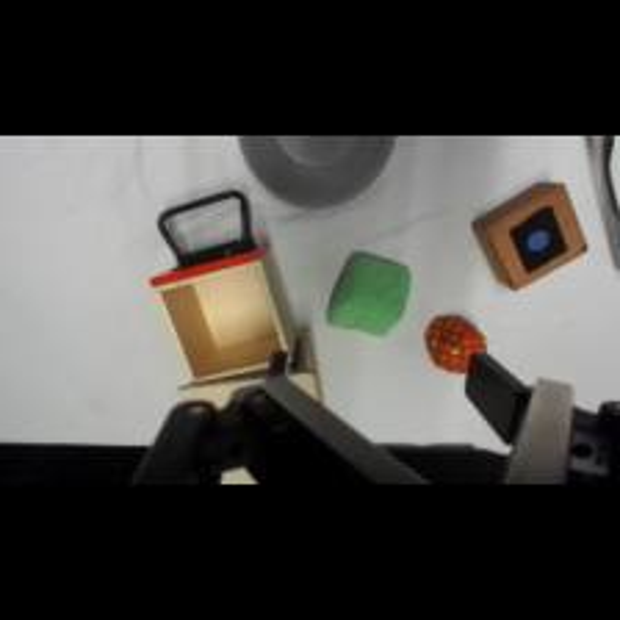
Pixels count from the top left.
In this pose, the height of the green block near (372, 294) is 0.04 m.
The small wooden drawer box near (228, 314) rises 0.08 m from the table.
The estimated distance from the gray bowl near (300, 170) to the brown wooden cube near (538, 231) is 0.27 m.
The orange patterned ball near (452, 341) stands 0.05 m high.
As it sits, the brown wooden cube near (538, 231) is 0.04 m tall.
